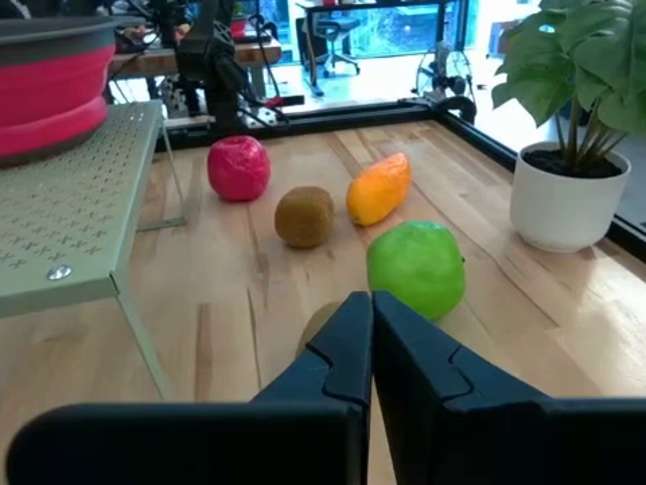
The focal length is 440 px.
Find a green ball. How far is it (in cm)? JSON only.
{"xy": [415, 263], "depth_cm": 30.9}
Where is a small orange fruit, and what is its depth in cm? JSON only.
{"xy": [380, 186], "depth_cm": 46.7}
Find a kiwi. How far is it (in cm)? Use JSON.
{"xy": [304, 208], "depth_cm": 42.1}
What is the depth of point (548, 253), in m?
0.42
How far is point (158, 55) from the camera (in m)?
1.55
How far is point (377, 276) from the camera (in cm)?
32.4
